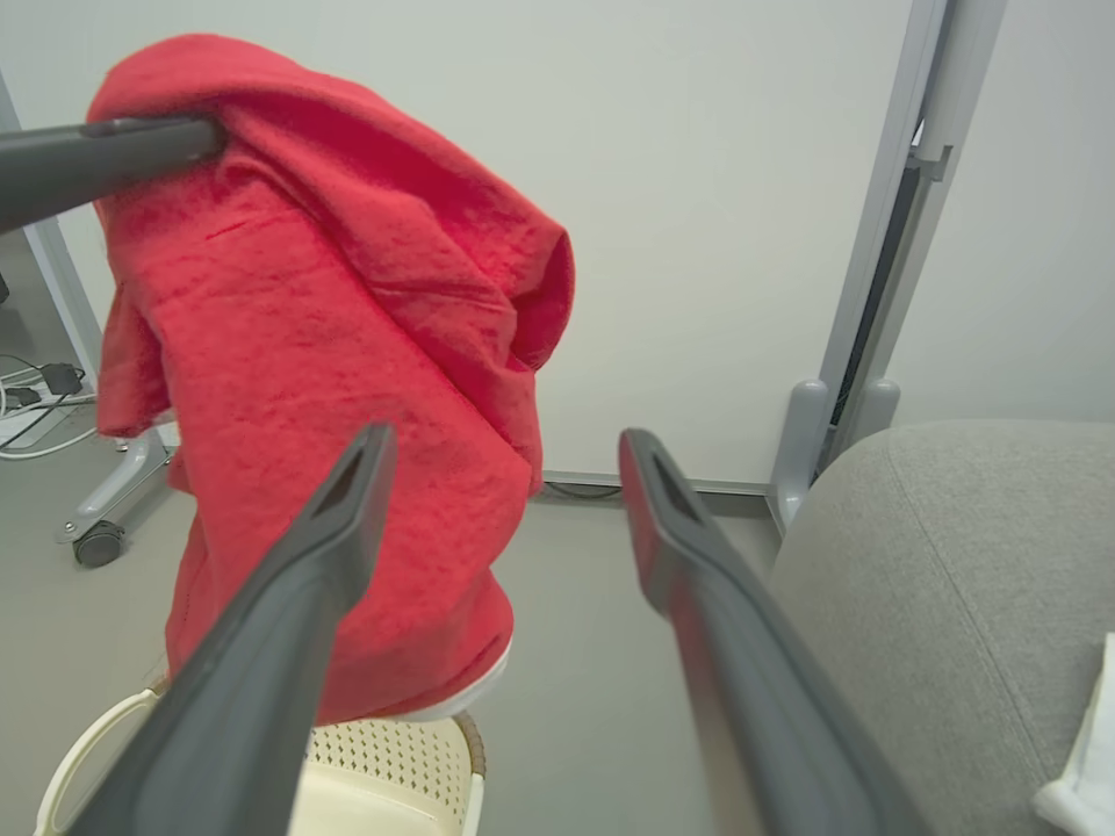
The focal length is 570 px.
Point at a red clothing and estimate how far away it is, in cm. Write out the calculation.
Location: (343, 274)
Opposite edges: (100, 384), (534, 369)
Span in pixels = sqrt((534 - 100)^2 + (384 - 369)^2) = 434 px
Actual span: about 11.4 cm
Distance = focal length * actual span / span in pixels = 570 * 11.4 / 434 = 15.0 cm
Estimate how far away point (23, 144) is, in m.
0.11
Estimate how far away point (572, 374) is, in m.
0.71
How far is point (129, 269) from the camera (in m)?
0.13
